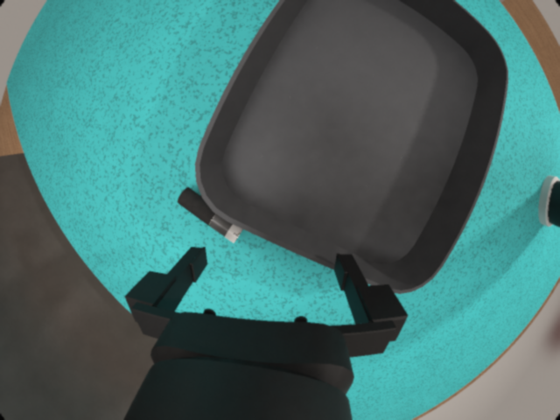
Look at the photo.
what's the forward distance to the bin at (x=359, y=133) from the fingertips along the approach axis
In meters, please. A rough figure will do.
0.06 m.

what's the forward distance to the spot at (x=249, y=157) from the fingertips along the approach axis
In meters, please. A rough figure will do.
0.06 m.

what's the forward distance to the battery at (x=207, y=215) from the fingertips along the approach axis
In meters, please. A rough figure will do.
0.04 m.

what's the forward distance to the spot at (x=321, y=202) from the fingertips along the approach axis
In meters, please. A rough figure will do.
0.05 m.

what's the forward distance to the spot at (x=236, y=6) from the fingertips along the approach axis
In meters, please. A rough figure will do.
0.07 m.

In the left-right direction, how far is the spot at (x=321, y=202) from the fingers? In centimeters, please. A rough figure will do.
Right 4 cm.

